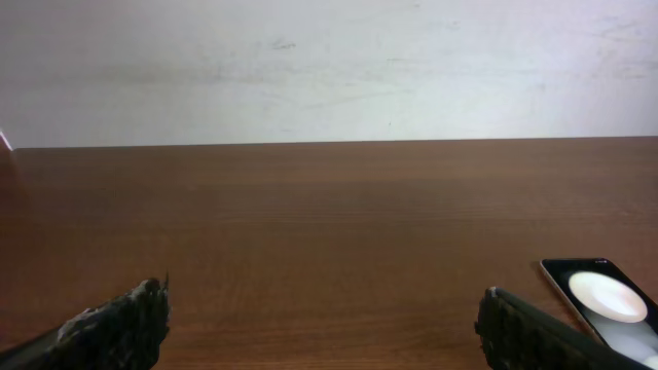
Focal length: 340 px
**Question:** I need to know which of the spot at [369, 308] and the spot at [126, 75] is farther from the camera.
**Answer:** The spot at [126, 75]

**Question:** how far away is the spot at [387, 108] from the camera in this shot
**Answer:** About 23.8 inches

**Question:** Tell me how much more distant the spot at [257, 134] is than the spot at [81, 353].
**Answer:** About 21.9 inches

